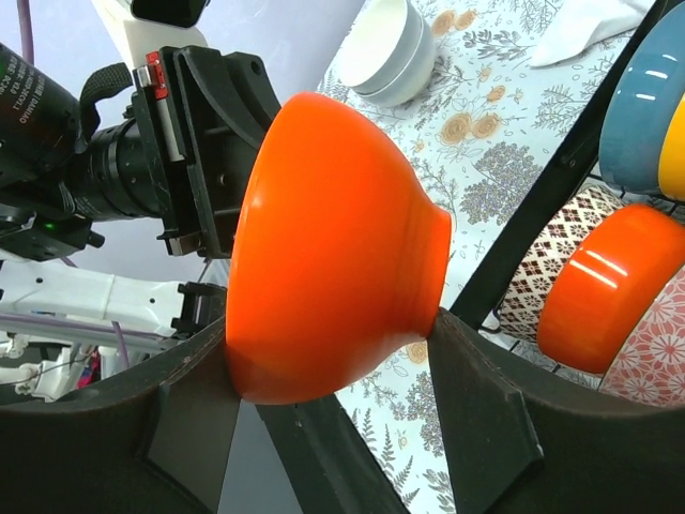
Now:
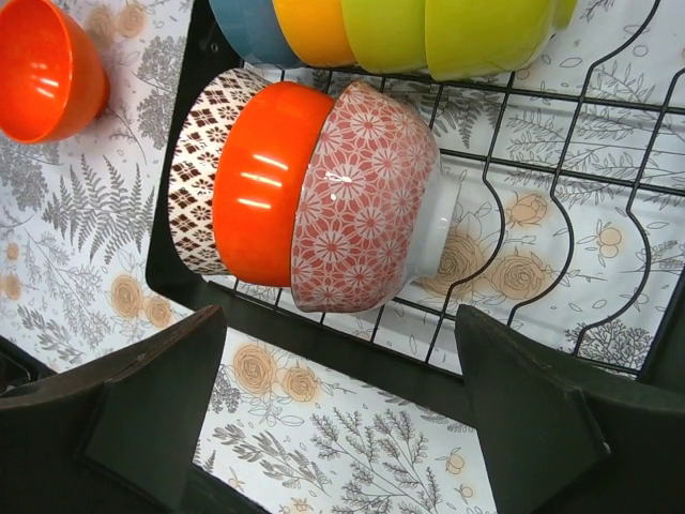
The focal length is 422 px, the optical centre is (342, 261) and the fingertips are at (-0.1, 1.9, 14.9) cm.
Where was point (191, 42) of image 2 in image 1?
[555, 156]
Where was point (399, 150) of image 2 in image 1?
out of view
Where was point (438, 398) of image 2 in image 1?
out of view
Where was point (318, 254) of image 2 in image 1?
[652, 350]
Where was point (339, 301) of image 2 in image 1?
[649, 399]
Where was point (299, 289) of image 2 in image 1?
[614, 373]
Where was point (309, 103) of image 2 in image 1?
[666, 227]
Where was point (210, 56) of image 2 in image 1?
[565, 168]
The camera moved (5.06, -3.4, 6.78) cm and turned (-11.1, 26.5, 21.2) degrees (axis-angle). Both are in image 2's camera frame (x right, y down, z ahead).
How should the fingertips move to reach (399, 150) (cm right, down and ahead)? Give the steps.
Same point in image 1: out of view, so can't triangulate
Estimated depth ≈ 16.6 cm
Right of the camera = (x − centre x) × depth ÷ focal length = (399 − 342) × 16.6 ÷ 422 = 2.2 cm
Down from the camera = (y − centre y) × depth ÷ focal length = (150 − 261) × 16.6 ÷ 422 = -4.4 cm
From the fingertips = (right, down, depth) − fingertips = (2.2, -4.4, 16.6) − (-0.1, 1.9, 14.9) = (2.3, -6.3, 1.7) cm
Between the fingers? no
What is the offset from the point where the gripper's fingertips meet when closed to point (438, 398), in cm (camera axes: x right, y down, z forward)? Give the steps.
Same point in image 1: out of view, so can't triangulate
Estimated depth ≈ 21.1 cm
Right of the camera = (x − centre x) × depth ÷ focal length = (438 − 342) × 21.1 ÷ 422 = 4.8 cm
Down from the camera = (y − centre y) × depth ÷ focal length = (398 − 261) × 21.1 ÷ 422 = 6.9 cm
From the fingertips = (right, down, depth) − fingertips = (4.8, 6.9, 21.1) − (-0.1, 1.9, 14.9) = (4.9, 5.0, 6.2) cm
Between the fingers? no
